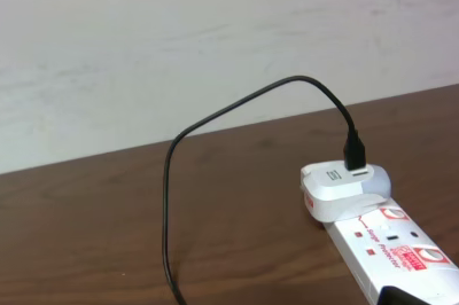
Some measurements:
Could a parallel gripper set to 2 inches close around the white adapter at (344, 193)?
no

